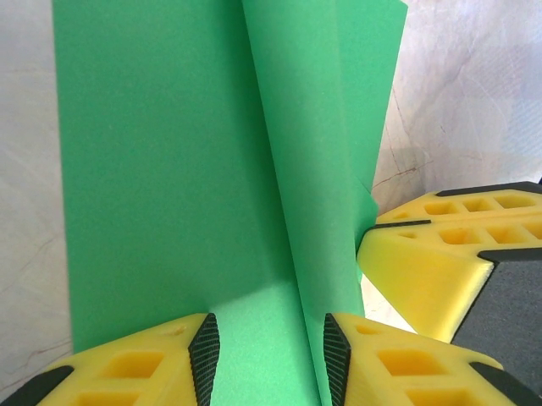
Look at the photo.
Say which is more distant from the camera: the spot at pixel (92, 48) or the spot at pixel (442, 203).
In this photo, of the spot at pixel (92, 48) and the spot at pixel (442, 203), the more distant one is the spot at pixel (442, 203).

Report the depth value at the spot at pixel (42, 277).
The range from the camera to the spot at pixel (42, 277) is 6.5 cm.

dist the spot at pixel (412, 348) to the spot at pixel (262, 387)?
Measured point to point, the spot at pixel (412, 348) and the spot at pixel (262, 387) are 6.3 cm apart.

How far would I have to move to get from the spot at pixel (461, 136) to the spot at pixel (400, 191) in a straight line?
A straight line from the spot at pixel (461, 136) to the spot at pixel (400, 191) would be 4.8 cm long.

which is deeper the spot at pixel (262, 387) or the spot at pixel (461, 136)
Between the spot at pixel (461, 136) and the spot at pixel (262, 387), the one that lies farther from the camera is the spot at pixel (461, 136).

Is it the case that the spot at pixel (400, 191) is closer to the camera than the spot at pixel (412, 348)? Reply YES or NO.
NO

Checking: how far is the spot at pixel (442, 203) from the spot at pixel (42, 277)?
The distance separating the spot at pixel (442, 203) and the spot at pixel (42, 277) is roughly 12.4 cm.

